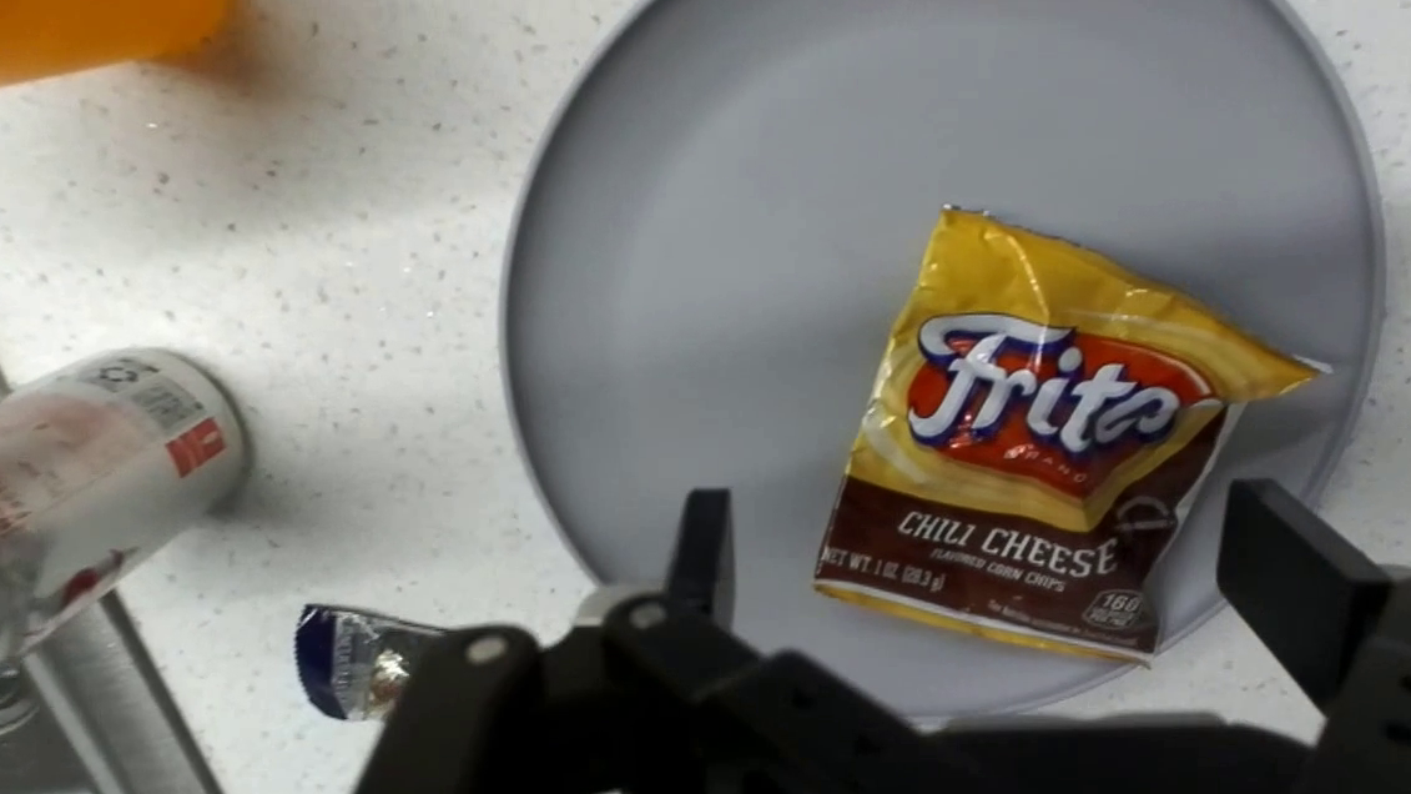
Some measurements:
narrower than 7.4 cm, the chip bag?
A. No B. Yes
-> A
Tell me the distance from the camera to the grey plate.
A. 28.0 cm B. 16.4 cm
-> A
